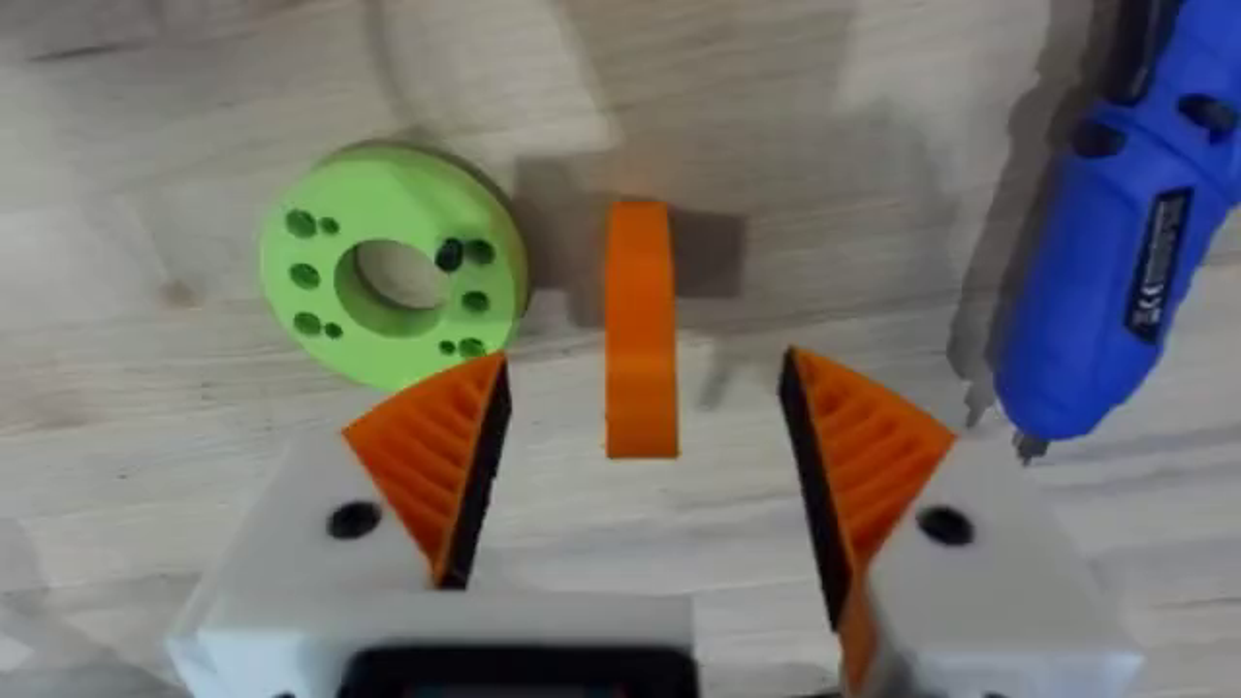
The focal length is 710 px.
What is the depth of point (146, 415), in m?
0.296
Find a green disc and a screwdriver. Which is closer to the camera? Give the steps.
Green disc: pixel (384, 192), depth ≈ 22.3 cm
Screwdriver: pixel (1148, 185), depth ≈ 19.9 cm
Compare the depths: 19.9 < 22.3
Closer: screwdriver
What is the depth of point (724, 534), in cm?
32.9
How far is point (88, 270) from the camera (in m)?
0.261
